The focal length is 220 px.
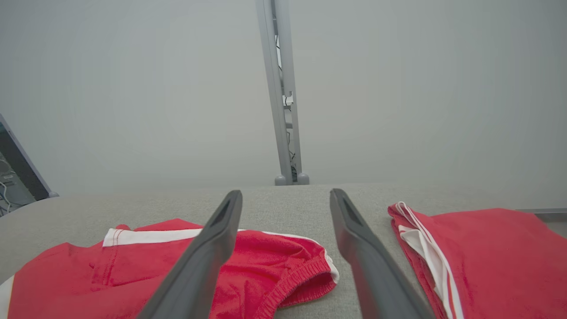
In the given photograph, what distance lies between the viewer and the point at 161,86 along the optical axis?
2.077ft

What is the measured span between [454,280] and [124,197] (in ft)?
1.857

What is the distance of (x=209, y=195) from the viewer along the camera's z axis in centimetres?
42.3

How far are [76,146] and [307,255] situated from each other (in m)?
0.942

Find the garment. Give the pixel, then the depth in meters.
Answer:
(110,274), 0.238 meters

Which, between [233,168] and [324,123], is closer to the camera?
[324,123]

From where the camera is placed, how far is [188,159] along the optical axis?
73.6 centimetres

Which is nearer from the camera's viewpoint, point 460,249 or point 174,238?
point 460,249

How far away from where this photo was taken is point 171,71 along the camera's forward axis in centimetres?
61.2

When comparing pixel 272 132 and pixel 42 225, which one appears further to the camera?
pixel 272 132

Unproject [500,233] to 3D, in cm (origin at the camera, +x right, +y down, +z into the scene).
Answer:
(23.5, 6.1, 22.8)

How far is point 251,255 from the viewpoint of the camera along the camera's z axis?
240 millimetres

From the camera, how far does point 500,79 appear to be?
52.5 centimetres

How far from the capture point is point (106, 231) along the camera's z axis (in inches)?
13.38

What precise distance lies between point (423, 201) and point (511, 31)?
0.517 metres

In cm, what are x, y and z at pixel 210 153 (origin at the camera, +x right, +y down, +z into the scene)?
(-24.0, -7.5, 71.9)

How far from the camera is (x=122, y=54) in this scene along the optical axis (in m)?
0.600

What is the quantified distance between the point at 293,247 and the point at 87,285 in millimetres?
229
